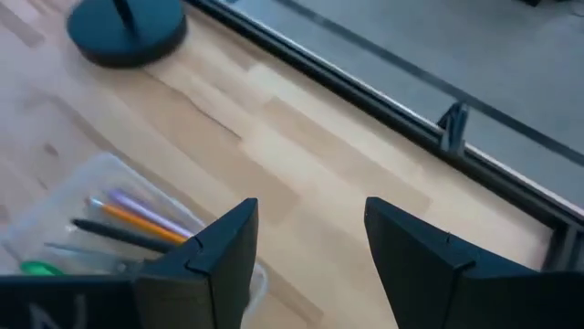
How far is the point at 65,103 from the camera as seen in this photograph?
0.356m

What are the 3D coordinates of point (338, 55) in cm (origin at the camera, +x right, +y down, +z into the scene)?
(27.9, -61.7, 168.6)

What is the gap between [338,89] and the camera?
37.9cm

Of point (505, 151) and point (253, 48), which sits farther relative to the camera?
point (505, 151)

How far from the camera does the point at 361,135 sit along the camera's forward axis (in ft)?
1.164

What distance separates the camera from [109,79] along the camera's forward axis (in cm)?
37.8

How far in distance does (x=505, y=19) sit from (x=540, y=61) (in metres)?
0.385

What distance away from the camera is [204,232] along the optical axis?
7.6 centimetres

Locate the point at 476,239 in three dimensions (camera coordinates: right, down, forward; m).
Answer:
(0.191, 0.077, 0.300)

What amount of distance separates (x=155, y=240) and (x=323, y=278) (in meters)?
0.163

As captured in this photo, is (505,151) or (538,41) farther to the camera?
(538,41)

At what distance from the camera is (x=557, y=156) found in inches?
56.12

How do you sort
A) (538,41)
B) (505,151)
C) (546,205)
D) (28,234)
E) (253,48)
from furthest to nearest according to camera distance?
(538,41) → (505,151) → (253,48) → (546,205) → (28,234)

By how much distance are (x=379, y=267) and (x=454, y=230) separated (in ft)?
0.832

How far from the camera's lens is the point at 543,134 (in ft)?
4.874

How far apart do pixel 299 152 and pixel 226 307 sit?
278mm

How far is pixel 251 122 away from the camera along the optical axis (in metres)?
0.356

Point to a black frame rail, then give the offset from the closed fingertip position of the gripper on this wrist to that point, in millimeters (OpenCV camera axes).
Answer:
(385, 111), offset (104, -82, 246)
